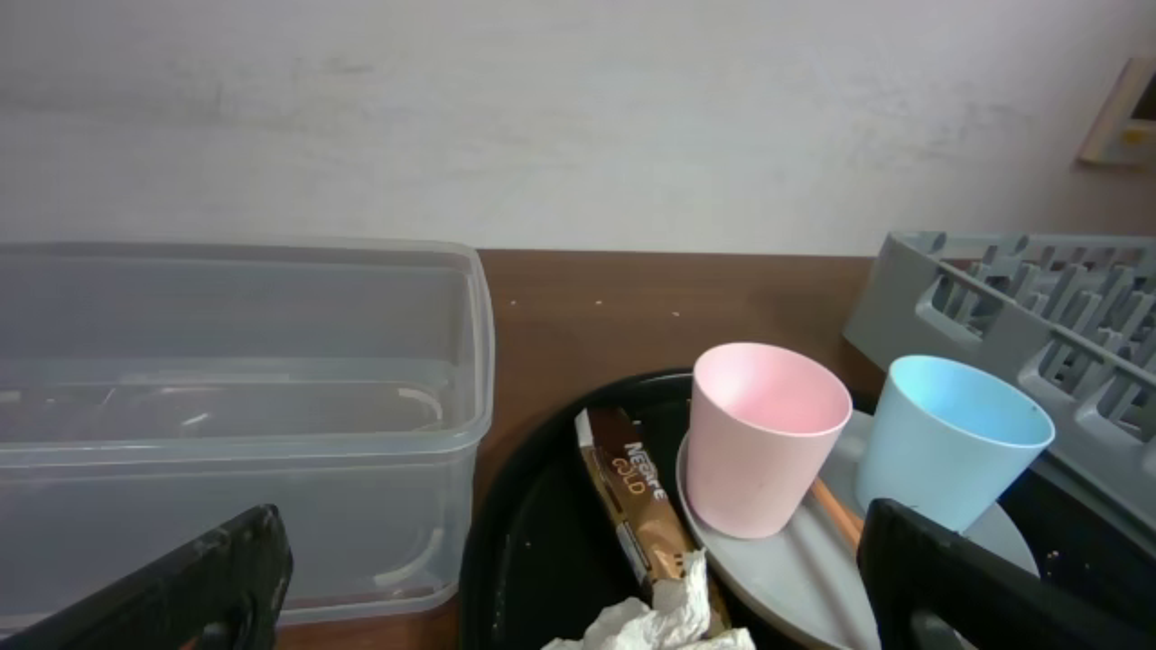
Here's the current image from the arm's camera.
Query: Do you know how wide the small pink cup seen at (772, 399) is (inches)?
Result: 2.6 inches.
